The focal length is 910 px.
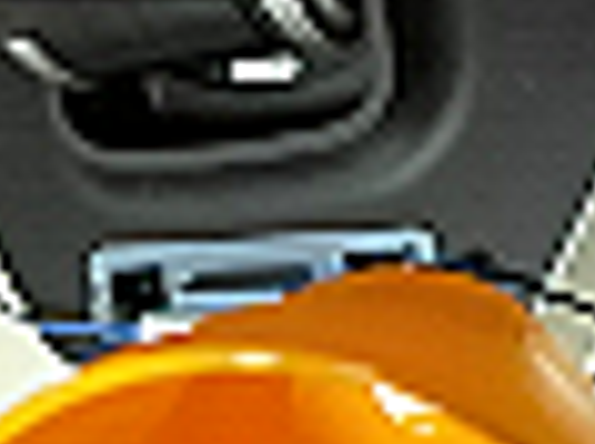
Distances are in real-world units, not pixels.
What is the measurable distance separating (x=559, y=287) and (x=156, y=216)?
0.235 metres

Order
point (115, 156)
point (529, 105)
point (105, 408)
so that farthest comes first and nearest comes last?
point (115, 156)
point (529, 105)
point (105, 408)

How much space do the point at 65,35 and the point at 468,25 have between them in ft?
0.646

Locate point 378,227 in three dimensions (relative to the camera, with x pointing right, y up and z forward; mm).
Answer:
(41, -3, 463)

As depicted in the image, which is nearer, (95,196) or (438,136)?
(438,136)

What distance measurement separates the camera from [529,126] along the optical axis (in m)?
0.418

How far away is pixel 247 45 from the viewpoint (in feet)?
1.463

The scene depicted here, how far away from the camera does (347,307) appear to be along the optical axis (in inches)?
6.10

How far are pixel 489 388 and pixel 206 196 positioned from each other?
0.397 meters

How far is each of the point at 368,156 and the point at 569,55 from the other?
0.114 m

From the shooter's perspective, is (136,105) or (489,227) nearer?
(489,227)

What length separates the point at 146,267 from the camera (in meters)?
0.551

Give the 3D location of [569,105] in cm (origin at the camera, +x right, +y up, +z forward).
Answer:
(12.6, 5.3, 40.8)

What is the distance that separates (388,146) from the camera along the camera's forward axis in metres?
0.455

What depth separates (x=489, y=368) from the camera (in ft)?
0.451

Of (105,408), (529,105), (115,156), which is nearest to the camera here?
(105,408)

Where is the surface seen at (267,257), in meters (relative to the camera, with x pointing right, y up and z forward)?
(-0.014, -0.018, 0.500)

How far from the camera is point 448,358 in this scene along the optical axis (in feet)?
0.451

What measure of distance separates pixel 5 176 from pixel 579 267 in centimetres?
36.3

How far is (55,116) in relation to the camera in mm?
538

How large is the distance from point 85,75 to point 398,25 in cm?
17.1

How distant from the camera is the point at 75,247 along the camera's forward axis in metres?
0.581

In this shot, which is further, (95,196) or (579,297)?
(95,196)
